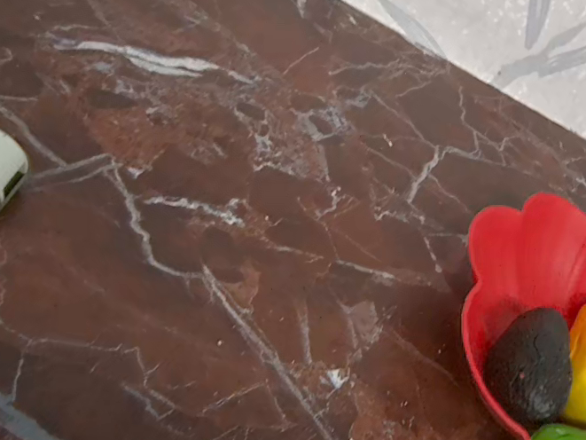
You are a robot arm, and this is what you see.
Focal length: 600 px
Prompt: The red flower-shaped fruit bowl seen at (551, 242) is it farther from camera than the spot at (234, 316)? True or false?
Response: true

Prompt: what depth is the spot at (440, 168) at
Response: About 48.3 centimeters from the camera.

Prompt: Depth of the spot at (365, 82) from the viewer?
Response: About 50.8 centimeters from the camera.

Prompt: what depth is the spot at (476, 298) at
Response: Estimated at 34.9 centimeters.

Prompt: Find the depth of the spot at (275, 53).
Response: Depth: 47.6 centimeters.

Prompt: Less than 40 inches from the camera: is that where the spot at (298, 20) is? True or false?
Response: true

